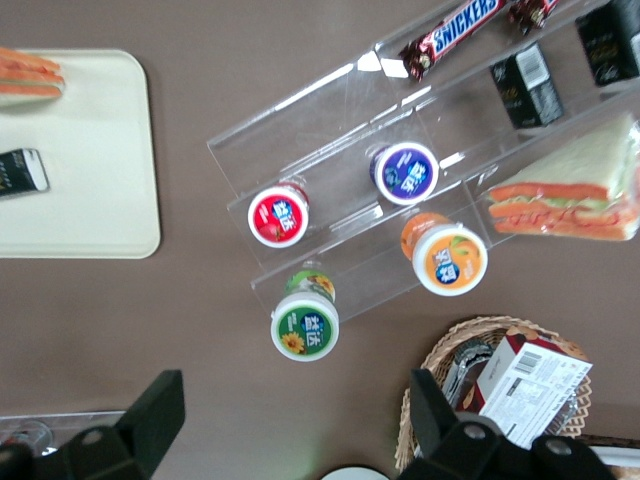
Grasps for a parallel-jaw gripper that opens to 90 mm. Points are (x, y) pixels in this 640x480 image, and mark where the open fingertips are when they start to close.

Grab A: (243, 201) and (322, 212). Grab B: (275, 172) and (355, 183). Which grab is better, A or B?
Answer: A

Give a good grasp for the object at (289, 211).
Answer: [[251, 188], [312, 237]]

